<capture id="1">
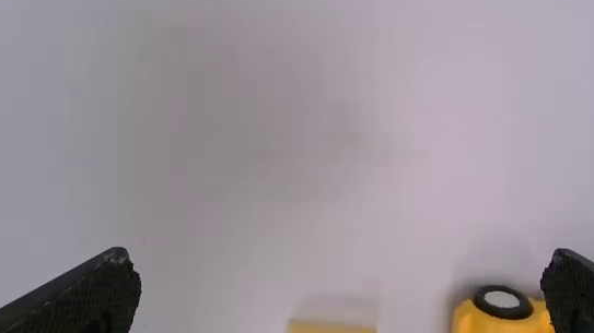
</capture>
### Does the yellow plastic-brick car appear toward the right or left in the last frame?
right

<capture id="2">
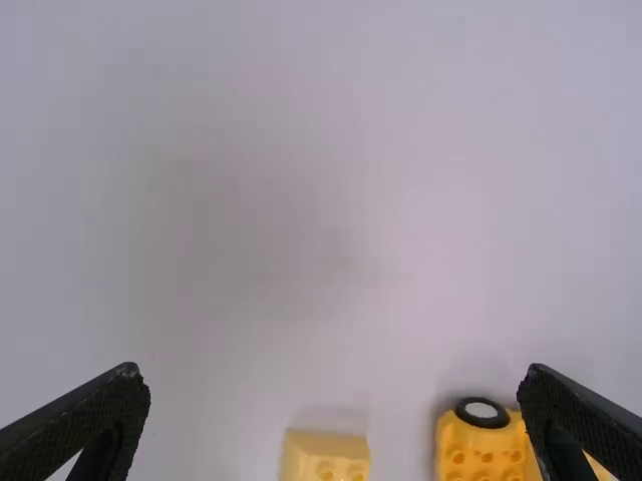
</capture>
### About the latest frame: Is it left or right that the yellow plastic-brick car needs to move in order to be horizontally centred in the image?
left

